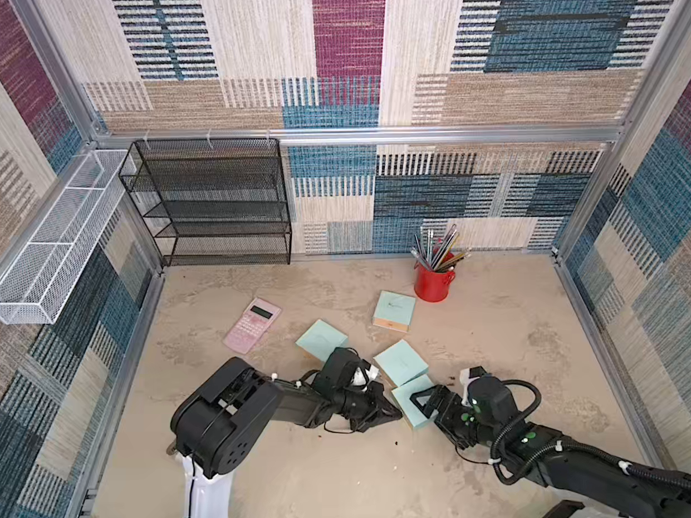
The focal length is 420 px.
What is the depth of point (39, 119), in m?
0.797
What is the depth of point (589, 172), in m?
1.066
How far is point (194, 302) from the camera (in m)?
1.139
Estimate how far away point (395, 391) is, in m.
0.923
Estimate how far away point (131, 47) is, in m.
0.817
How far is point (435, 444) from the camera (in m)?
0.848
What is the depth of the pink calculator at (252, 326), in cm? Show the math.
True size ≈ 15.8 cm
Edge pixels: (233, 350), (270, 301)
Size in pixels = sqrt((270 - 233)^2 + (350 - 301)^2) = 61 px
Distance from the camera = focal length * true size / size in pixels = 420 * 15.8 / 61 = 108.8 cm
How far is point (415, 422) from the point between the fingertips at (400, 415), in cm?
4.1
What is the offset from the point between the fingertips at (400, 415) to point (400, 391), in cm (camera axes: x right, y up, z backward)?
0.2, 4.9, -1.4
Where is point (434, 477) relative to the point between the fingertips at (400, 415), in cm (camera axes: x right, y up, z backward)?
6.0, -10.7, 6.5
